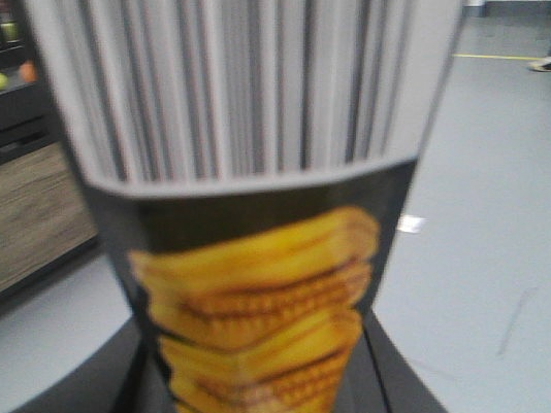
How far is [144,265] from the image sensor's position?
0.212ft

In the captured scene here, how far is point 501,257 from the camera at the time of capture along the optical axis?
1.736 metres

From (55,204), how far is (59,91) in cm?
182.3

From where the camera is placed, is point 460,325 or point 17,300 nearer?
point 460,325

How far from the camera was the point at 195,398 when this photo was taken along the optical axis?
0.074 metres

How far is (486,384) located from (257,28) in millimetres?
1420

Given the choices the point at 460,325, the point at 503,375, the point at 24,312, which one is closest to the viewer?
the point at 503,375

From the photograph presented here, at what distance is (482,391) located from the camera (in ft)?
4.177

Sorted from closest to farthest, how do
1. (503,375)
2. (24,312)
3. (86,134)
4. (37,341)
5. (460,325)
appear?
(86,134) < (503,375) < (460,325) < (37,341) < (24,312)

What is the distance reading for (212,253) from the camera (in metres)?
0.060

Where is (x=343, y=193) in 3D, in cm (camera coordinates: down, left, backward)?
(-0.2, -0.8, -6.1)

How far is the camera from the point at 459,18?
61mm

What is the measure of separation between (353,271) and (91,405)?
0.151 feet

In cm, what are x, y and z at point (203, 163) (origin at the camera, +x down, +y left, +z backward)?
(-0.5, 0.8, -5.7)

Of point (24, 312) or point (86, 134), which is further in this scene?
point (24, 312)

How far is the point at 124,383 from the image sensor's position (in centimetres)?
8.4

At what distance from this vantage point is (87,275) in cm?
186.0

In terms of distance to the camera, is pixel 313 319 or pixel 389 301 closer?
pixel 313 319

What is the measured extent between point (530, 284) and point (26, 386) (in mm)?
1511

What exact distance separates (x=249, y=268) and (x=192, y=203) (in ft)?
0.035

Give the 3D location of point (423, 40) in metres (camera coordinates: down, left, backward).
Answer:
(-0.018, -0.016, -0.056)

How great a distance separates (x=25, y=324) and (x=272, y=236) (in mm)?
1818

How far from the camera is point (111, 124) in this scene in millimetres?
57
